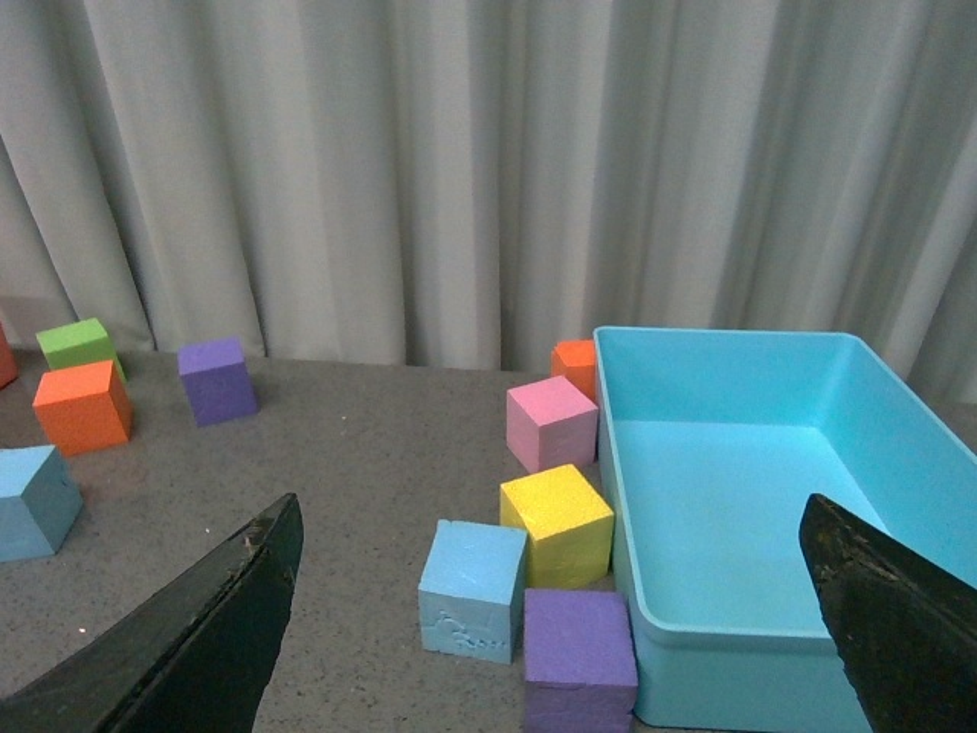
**Question:** The smooth blue block located at <473, 581> — how far ahead of the fingertips along the approach axis?
**Answer:** 181 mm

**Question:** What vertical correction in the tool frame aligns the tool tip with the smooth blue block located at <473, 581>?
**Answer:** down 225 mm

**Question:** The gripper must shift which way to line up with the smooth blue block located at <473, 581>, left or right?
**Answer:** left

